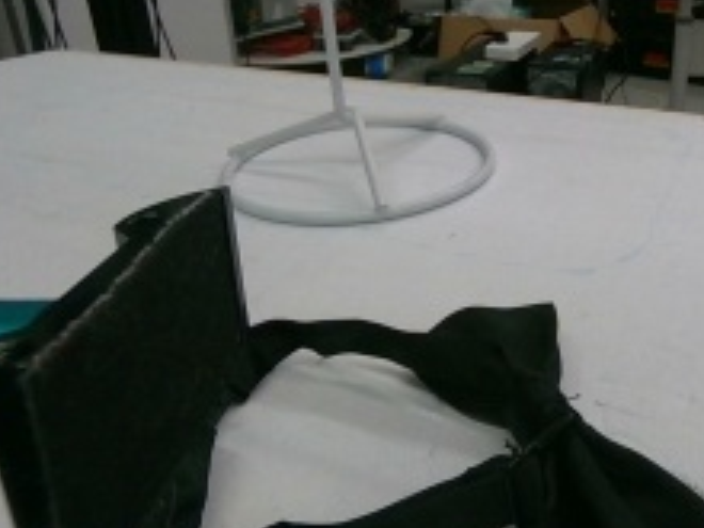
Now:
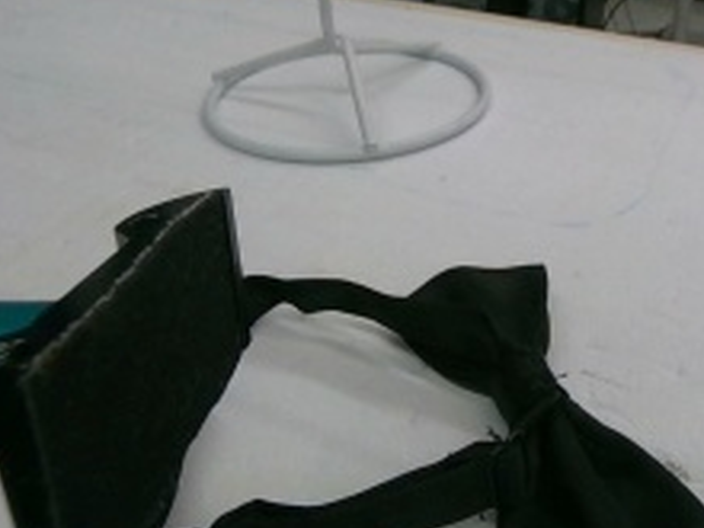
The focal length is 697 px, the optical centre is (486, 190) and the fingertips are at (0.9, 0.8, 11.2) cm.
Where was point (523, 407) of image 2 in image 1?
[538, 427]
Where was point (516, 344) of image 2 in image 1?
[529, 370]
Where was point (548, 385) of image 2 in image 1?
[562, 406]
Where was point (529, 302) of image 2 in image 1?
[540, 335]
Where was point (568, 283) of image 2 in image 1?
[576, 323]
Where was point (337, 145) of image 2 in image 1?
[349, 208]
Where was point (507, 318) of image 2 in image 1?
[519, 349]
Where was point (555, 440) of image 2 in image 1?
[571, 457]
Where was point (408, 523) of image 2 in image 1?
out of view
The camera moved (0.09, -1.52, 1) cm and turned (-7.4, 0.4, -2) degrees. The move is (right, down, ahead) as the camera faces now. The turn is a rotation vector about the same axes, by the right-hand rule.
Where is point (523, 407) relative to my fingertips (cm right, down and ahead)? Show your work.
Same point in image 1: (538, 427)
Lens distortion: small
With the camera's turn undone = (538, 427) rotated by (7.4, -0.4, 2) degrees = (525, 332)
Parallax in y = 332 − 407 = -75 px
Pixels from centre = 332 − 190 = 142 px
Depth = (focal length × move down − pixels from centre × move ahead) ÷ parallax = (697 × (-1.52) − 142 × 1) ÷ (-75) = (-1059.44 − 142) ÷ (-75) = -1201.44 ÷ (-75) = 16.0 cm
Right of the camera = (x − centre x) × depth ÷ focal length = (523 − 486) × 16.0 ÷ 697 = 0.8 cm
Down from the camera = (y − centre y) × depth ÷ focal length = (407 − 190) × 16.0 ÷ 697 = 5.0 cm
Offset = (right, down, depth) − fingertips = (0.8, 5.0, 16.0) − (0.9, 0.8, 11.2) = (-0.1, 4.2, 4.8) cm
Between the fingers? no
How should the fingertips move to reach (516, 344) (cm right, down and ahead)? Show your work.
Same point in image 1: (529, 370)
Lens distortion: small
With the camera's turn undone = (529, 370) rotated by (7.4, -0.4, 2) degrees = (519, 278)
Parallax in y = 278 − 344 = -66 px
Pixels from centre = 278 − 190 = 88 px
Depth = (focal length × move down − pixels from centre × move ahead) ÷ parallax = (697 × (-1.52) − 88 × 1) ÷ (-66) = (-1059.44 − 88) ÷ (-66) = -1147.44 ÷ (-66) = 17.4 cm
Right of the camera = (x − centre x) × depth ÷ focal length = (516 − 486) × 17.4 ÷ 697 = 0.7 cm
Down from the camera = (y − centre y) × depth ÷ focal length = (344 − 190) × 17.4 ÷ 697 = 3.8 cm
Offset = (right, down, depth) − fingertips = (0.7, 3.8, 17.4) − (0.9, 0.8, 11.2) = (-0.2, 3.0, 6.2) cm
Between the fingers? no
